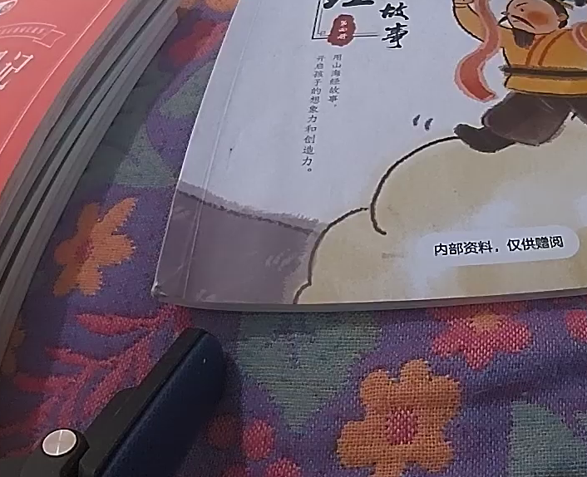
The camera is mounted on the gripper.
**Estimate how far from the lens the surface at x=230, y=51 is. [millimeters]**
It's roughly 168 mm from the lens.

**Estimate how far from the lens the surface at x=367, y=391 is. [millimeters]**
It's roughly 105 mm from the lens.

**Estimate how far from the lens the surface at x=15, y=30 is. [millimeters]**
It's roughly 182 mm from the lens.

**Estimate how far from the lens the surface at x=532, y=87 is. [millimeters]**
It's roughly 136 mm from the lens.

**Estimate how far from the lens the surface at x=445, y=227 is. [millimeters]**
It's roughly 118 mm from the lens.

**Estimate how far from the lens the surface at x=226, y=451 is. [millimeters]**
It's roughly 104 mm from the lens.

